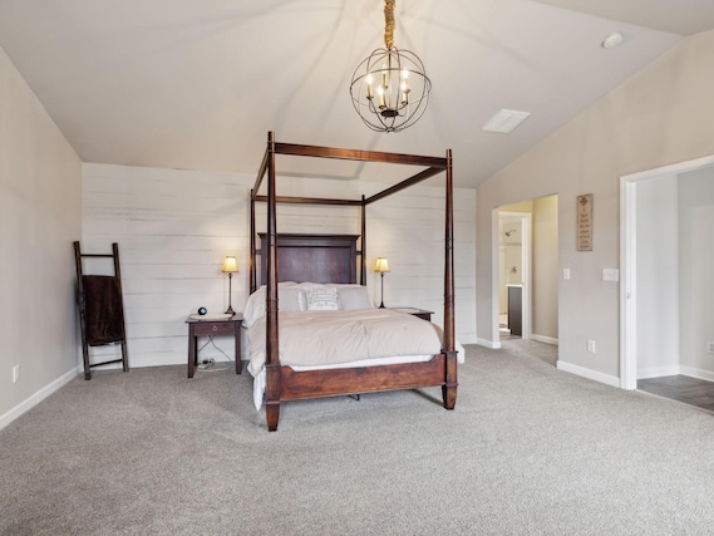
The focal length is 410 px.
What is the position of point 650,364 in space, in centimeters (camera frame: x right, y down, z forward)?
(318, 105, 451)

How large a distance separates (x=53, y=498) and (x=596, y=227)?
4842 millimetres

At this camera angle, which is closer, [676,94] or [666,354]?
[676,94]

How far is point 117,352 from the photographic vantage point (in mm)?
4770

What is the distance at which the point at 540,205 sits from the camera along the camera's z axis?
665 cm

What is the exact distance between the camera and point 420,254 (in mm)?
6032

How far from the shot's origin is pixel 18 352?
3185 millimetres

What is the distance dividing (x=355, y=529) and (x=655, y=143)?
4.01 m

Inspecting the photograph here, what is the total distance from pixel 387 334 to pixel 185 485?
170cm

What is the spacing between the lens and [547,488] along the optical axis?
216 centimetres

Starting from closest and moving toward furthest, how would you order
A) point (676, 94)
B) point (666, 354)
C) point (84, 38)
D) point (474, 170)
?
point (84, 38) < point (676, 94) < point (666, 354) < point (474, 170)

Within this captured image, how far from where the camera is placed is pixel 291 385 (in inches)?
118

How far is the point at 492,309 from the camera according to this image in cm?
601

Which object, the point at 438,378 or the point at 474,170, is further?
the point at 474,170

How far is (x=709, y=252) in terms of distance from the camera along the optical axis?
4.35 metres

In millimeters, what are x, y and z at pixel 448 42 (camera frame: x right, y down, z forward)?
(747, -1850, 3374)

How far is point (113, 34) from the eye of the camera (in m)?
2.96

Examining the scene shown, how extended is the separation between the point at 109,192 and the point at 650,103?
223 inches

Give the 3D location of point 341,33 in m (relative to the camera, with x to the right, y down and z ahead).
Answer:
(-0.12, -1.85, 3.22)

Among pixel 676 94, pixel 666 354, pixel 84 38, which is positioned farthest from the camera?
pixel 666 354

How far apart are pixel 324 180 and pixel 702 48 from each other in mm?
3907

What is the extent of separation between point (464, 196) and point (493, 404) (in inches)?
143
